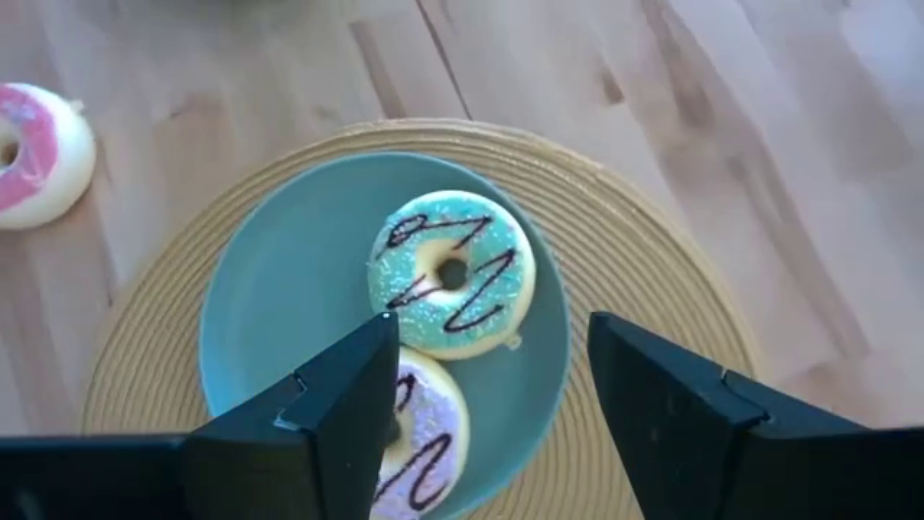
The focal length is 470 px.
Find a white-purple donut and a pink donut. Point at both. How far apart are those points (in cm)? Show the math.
White-purple donut: pixel (425, 457), depth ≈ 20.9 cm
Pink donut: pixel (46, 136), depth ≈ 25.1 cm
Difference in the image plane ≈ 25.8 cm
Depth difference = 25.1 − 20.9 = 4.2 cm
Straight-line distance = √(difference in the image plane² + depth difference²) = √(25.8² + 4.2²) = 26.1 cm
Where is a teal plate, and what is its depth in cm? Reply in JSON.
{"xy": [286, 296], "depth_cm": 25.2}
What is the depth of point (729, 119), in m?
0.26
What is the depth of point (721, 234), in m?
0.26
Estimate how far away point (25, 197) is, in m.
0.25
